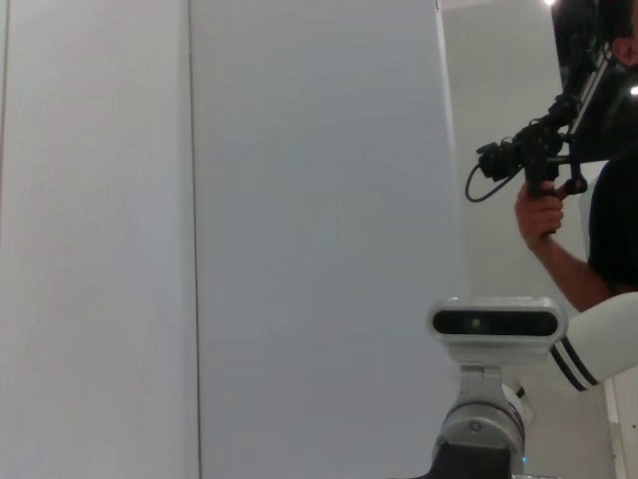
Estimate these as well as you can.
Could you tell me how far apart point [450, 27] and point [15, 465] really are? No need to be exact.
186 cm.
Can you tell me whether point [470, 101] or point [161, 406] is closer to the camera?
Point [161, 406].
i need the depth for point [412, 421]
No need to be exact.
80 cm.
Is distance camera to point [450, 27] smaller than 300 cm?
Yes.
